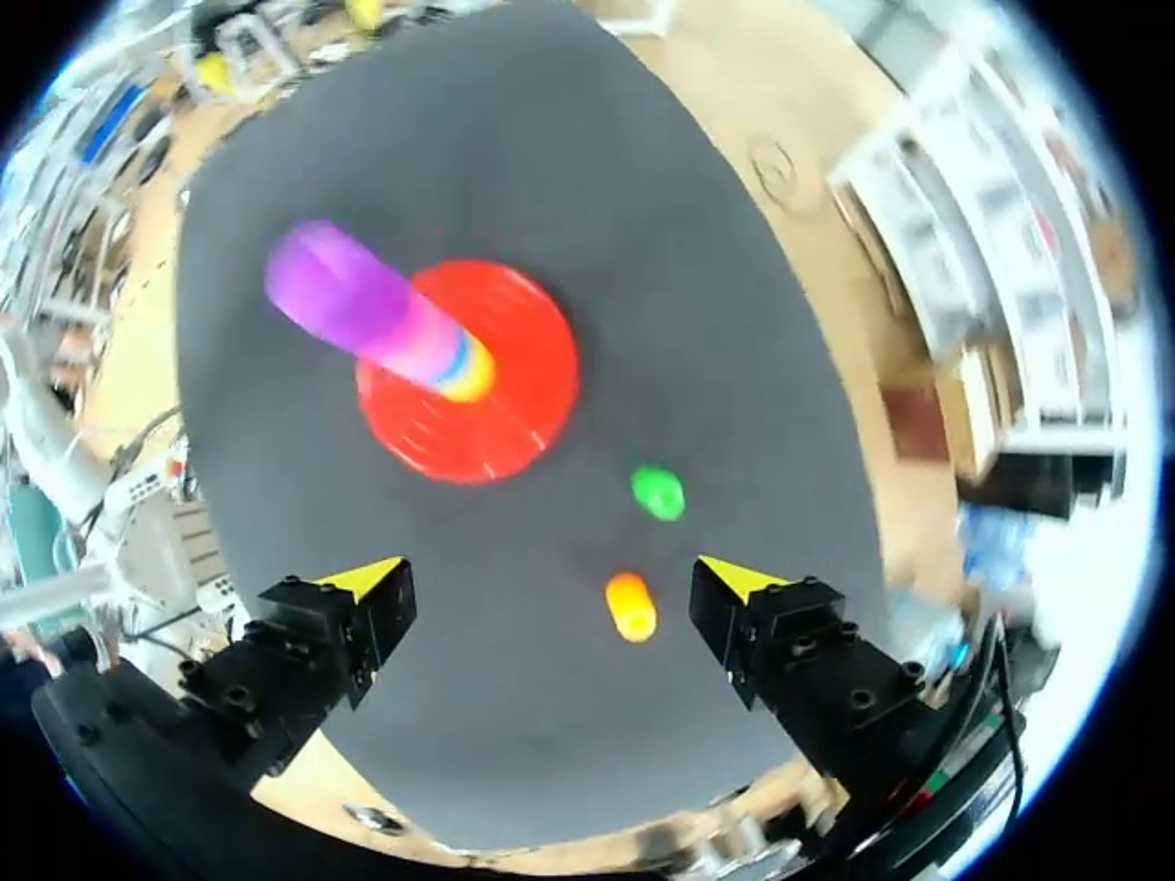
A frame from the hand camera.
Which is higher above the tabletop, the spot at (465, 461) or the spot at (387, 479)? The spot at (465, 461).
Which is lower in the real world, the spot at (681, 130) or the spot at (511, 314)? The spot at (681, 130).
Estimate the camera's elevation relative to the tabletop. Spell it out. Thirty centimetres.
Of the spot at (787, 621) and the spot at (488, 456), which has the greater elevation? The spot at (787, 621).
